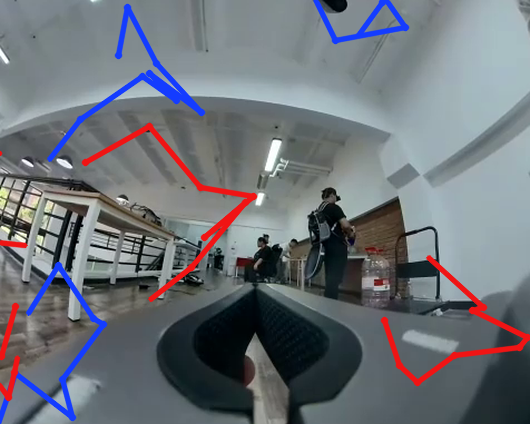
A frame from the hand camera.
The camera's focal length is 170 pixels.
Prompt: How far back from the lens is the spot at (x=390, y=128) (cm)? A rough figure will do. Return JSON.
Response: {"result_cm": 771}

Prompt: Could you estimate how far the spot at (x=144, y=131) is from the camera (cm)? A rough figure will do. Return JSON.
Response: {"result_cm": 1264}

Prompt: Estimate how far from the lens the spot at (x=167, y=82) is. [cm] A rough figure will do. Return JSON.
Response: {"result_cm": 639}

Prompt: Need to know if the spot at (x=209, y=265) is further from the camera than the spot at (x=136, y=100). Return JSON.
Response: {"result": true}

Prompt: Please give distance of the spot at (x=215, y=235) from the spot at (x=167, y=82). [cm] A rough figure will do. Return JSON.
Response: {"result_cm": 1991}

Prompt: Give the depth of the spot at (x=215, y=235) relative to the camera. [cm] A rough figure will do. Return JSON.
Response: {"result_cm": 2349}

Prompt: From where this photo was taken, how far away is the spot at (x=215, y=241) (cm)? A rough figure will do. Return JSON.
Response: {"result_cm": 2334}

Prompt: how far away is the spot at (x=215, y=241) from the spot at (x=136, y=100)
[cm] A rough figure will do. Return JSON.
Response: {"result_cm": 1980}

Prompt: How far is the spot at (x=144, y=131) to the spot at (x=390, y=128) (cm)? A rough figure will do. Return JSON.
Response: {"result_cm": 1911}

